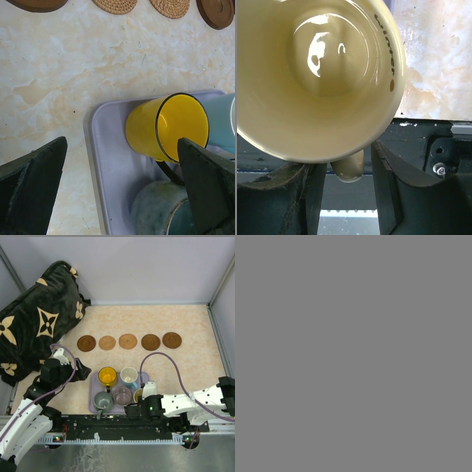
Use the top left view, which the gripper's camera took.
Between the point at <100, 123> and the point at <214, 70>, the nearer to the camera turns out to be the point at <100, 123>.
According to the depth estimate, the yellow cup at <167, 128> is 31.2 centimeters from the camera.
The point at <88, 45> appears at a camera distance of 28.1 centimeters.
